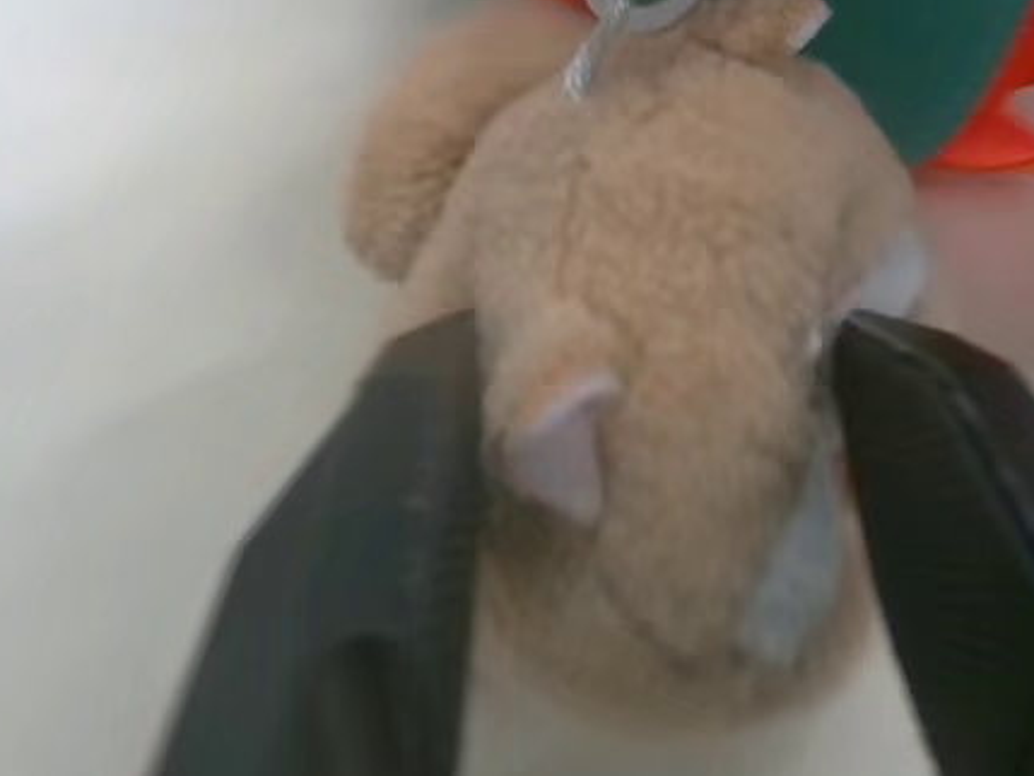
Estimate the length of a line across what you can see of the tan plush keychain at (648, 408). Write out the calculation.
Actual size ≈ 6.4 cm
Edges: (615, 53), (677, 715)
Size in pixels = sqrt((677 - 615)^2 + (715 - 53)^2) = 665 px
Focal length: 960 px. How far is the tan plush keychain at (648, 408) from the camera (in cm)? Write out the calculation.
Distance from the camera = focal length * actual size / size in pixels = 960 * 6.4 / 665 = 9.2 cm
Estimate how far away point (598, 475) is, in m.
0.084
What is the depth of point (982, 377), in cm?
7.6
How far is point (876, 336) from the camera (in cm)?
8.1
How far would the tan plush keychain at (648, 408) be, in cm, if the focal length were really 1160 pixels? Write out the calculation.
Distance from the camera = focal length * actual size / size in pixels = 1160 * 6.4 / 665 = 11.2 cm
